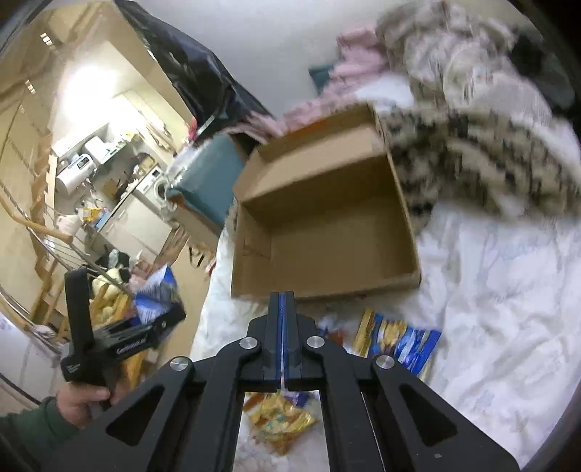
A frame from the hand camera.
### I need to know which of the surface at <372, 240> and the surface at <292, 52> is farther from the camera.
surface at <292, 52>

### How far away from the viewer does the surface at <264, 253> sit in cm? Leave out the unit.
45.0

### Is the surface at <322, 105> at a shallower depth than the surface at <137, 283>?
Yes

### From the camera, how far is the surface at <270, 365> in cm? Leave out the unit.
7.3

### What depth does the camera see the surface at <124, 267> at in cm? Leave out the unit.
197.6

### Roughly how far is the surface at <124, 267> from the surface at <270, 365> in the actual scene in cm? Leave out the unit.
255.9

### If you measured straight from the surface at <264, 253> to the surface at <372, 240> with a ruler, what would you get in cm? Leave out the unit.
21.1

